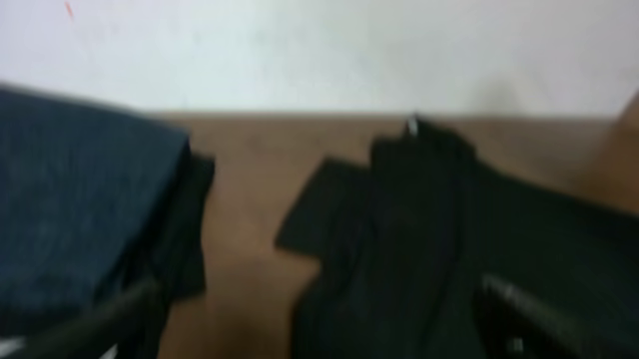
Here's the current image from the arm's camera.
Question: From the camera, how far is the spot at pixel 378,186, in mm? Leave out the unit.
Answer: 504

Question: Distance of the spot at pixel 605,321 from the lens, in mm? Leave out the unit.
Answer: 374

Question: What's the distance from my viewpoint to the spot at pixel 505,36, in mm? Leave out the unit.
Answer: 632

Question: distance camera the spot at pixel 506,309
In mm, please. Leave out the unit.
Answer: 80

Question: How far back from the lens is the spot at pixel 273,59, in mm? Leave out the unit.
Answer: 568

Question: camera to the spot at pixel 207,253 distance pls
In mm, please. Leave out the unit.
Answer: 373

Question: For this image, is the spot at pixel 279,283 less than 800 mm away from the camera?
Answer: yes

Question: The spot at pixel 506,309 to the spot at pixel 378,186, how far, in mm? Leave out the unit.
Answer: 427

